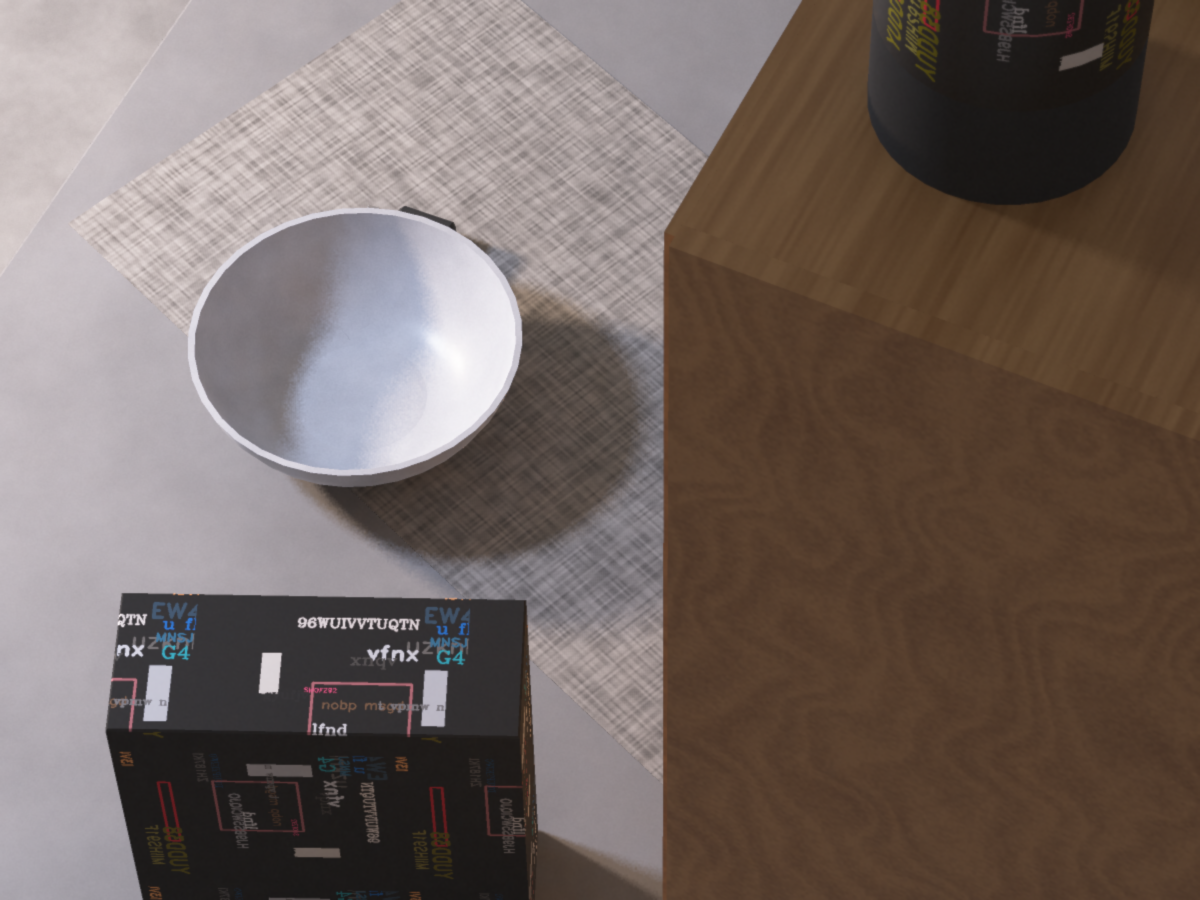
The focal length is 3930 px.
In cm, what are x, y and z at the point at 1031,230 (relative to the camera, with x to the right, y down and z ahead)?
(11.9, -6.0, 108.0)

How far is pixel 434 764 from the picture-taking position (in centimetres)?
150.3

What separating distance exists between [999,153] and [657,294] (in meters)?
0.769

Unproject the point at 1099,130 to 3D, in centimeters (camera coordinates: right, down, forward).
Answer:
(13.6, -8.7, 107.2)

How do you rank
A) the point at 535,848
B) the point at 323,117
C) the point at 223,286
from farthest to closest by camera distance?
the point at 323,117, the point at 223,286, the point at 535,848

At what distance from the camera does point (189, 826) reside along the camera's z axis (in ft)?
5.078

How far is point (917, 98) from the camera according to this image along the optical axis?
1065mm

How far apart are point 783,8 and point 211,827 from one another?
0.585 metres

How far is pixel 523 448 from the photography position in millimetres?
1782

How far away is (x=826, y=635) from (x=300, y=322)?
2.161 feet

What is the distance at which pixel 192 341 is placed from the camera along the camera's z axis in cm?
175.8

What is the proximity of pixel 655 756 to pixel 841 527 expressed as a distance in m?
0.553

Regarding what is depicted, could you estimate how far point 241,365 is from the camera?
70.44 inches

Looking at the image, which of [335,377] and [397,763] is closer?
[397,763]

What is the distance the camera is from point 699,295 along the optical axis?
1.089 meters

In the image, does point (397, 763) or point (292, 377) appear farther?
point (292, 377)

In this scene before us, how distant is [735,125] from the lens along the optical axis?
1.103m

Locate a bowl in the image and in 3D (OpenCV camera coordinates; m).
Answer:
(355, 345), at (-0.113, -0.048, 1.812)
